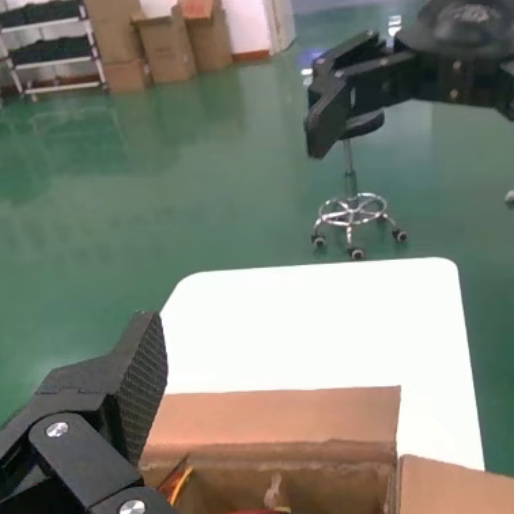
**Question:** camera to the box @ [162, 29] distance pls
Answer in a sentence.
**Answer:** Measured from the camera, the box @ [162, 29] is 485.7cm away.

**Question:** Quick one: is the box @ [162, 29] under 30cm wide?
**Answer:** no

